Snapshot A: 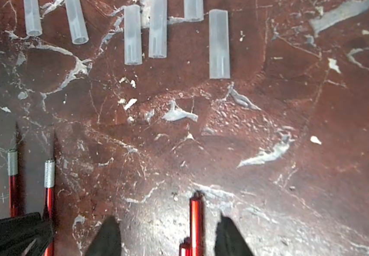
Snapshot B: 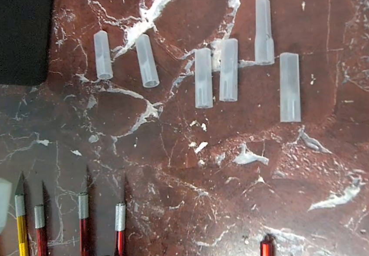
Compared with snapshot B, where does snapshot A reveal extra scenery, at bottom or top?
bottom

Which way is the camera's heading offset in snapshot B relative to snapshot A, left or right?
left

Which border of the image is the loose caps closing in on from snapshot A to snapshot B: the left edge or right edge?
right edge

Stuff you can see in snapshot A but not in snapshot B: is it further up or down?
down

